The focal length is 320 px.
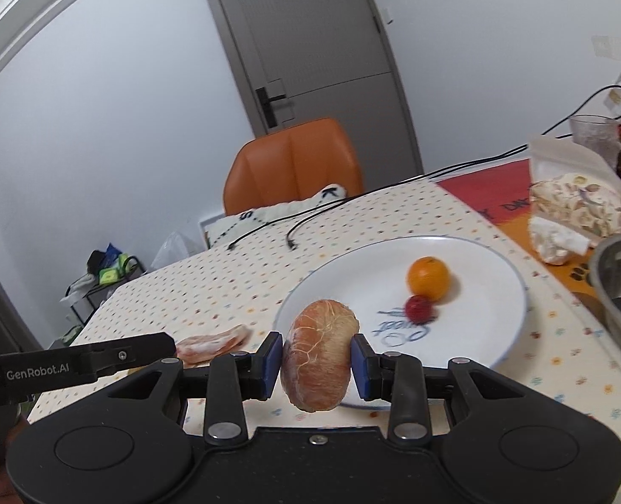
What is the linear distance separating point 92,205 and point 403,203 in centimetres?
198.5

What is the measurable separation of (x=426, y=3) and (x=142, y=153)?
5.459ft

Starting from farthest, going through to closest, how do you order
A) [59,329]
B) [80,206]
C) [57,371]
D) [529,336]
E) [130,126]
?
[59,329] → [80,206] → [130,126] → [529,336] → [57,371]

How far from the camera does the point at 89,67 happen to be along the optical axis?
1.345 metres

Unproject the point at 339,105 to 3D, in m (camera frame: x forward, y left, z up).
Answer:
(1.619, -0.153, 0.814)

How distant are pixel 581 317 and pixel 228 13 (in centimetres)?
191.3

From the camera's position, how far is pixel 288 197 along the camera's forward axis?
3.347 ft

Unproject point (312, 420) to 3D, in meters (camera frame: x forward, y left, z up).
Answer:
(0.207, -0.001, -0.122)

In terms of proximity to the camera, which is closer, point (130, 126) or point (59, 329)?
point (130, 126)

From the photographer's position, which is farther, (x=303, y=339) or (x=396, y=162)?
(x=396, y=162)

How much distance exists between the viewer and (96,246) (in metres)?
1.807

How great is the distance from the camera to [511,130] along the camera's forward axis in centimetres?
84.1

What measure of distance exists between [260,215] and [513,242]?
0.752 metres

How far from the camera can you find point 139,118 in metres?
1.536

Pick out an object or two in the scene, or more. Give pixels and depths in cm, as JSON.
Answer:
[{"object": "small red fruit", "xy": [420, 308], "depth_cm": 24.6}, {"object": "peeled pomelo segment", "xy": [319, 361], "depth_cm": 11.5}, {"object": "white plate", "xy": [492, 336], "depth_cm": 19.1}]

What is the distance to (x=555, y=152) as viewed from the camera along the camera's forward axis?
260mm

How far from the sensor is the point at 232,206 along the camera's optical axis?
1.009m

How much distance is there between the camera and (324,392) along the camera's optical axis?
0.112 meters
